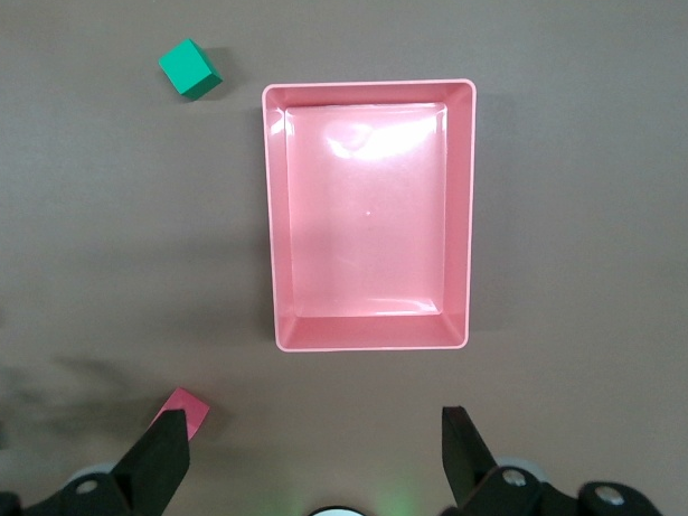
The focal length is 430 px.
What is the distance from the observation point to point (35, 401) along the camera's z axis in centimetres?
68.4

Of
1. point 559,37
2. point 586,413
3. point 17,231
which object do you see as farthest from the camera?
point 586,413

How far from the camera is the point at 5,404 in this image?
2.249ft

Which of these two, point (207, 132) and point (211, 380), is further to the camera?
point (211, 380)

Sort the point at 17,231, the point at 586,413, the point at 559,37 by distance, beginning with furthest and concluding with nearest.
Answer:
the point at 586,413 > the point at 17,231 > the point at 559,37

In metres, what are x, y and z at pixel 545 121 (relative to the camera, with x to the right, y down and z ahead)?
(0.271, -0.184, 0.579)

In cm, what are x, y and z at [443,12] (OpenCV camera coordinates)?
(12.9, -31.7, 55.5)

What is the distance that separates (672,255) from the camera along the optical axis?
61.3 cm

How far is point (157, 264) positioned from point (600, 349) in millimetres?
671

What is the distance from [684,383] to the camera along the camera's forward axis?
654 mm

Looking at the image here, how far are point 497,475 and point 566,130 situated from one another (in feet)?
1.929

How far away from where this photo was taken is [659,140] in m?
0.581

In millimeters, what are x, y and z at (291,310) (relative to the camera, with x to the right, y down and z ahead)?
(-75, 75, 617)

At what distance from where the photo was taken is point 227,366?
0.664 meters

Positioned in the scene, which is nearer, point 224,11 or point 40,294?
point 224,11

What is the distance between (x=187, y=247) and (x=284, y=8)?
351mm

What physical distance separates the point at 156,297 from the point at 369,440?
1.303ft

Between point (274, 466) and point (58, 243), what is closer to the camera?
point (58, 243)

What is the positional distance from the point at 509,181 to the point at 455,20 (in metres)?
0.223

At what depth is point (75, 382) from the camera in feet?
2.215

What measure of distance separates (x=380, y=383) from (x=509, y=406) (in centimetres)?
20.3

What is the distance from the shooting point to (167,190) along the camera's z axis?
610mm

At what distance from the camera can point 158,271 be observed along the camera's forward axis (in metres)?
0.634
